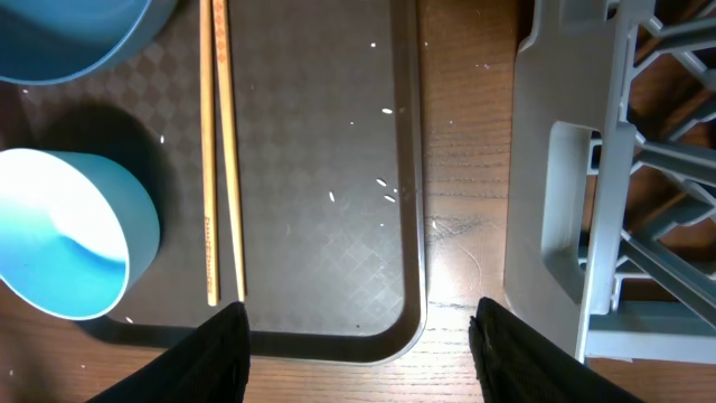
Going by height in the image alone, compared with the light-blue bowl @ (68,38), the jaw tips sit lower.
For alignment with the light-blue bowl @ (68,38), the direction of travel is left.
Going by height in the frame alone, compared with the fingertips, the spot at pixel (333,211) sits higher.
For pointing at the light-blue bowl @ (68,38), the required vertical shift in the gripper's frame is up.
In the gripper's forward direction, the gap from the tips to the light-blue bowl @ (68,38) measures 0.182 m.
